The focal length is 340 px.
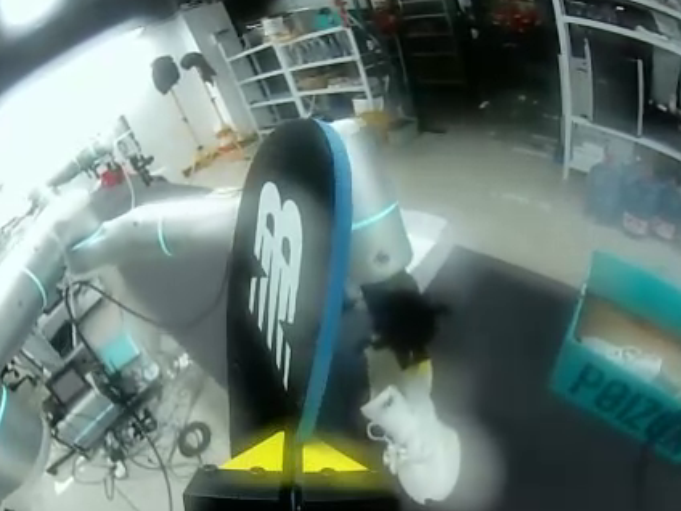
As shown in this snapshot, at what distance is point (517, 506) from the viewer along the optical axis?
0.394 metres

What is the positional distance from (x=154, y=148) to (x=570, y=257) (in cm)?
478.0

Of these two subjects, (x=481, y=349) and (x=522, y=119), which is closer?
(x=481, y=349)

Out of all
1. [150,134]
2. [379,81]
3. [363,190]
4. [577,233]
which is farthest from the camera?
[150,134]

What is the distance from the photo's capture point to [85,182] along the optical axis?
130.37 inches

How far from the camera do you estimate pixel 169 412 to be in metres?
1.578

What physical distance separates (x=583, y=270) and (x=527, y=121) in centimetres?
269.0

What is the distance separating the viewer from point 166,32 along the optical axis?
3625mm

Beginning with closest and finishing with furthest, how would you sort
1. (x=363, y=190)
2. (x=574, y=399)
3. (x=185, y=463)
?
(x=363, y=190), (x=574, y=399), (x=185, y=463)

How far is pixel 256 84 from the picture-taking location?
4.827 metres

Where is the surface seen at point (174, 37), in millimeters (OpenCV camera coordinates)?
(-2204, -3287, 3747)

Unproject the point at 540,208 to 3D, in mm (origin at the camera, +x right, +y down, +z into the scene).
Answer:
(1529, -416, 2262)

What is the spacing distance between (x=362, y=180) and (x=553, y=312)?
23.84 inches

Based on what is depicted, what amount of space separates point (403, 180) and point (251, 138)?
3.231 m

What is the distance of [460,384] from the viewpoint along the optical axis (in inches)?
24.10

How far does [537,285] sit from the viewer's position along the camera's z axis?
753 mm

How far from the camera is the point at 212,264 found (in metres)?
1.178

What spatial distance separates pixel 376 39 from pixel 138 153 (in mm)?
2621

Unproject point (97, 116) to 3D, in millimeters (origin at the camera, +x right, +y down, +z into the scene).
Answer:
(-2936, -1925, 3227)

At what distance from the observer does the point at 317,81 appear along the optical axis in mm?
3785

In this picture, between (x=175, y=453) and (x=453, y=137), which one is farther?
(x=453, y=137)

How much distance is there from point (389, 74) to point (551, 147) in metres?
1.879

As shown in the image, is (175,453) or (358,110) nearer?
(175,453)
